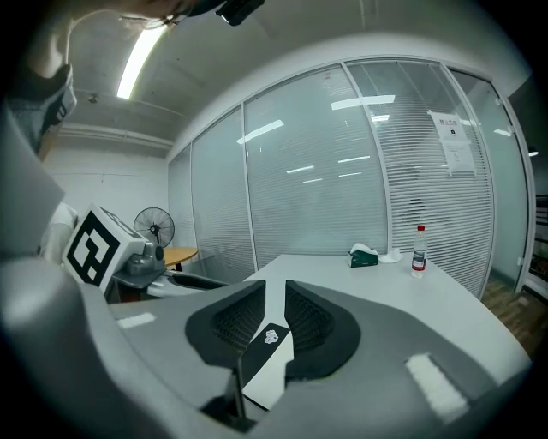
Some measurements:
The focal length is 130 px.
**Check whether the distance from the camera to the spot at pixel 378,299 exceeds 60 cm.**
no

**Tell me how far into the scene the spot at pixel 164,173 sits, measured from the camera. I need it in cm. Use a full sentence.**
The spot at pixel 164,173 appears at a camera distance of 212.4 cm.

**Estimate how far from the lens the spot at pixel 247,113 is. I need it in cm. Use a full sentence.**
The camera's distance to the spot at pixel 247,113 comes out to 111.3 cm.

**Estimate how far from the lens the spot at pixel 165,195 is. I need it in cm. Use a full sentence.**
The spot at pixel 165,195 is at a depth of 212.2 cm.

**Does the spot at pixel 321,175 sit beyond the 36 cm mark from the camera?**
yes

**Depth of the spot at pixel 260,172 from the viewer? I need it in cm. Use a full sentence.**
The spot at pixel 260,172 is at a depth of 108.2 cm.

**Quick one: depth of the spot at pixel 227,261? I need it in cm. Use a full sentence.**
From the viewpoint of this photo, the spot at pixel 227,261 is 137.4 cm away.

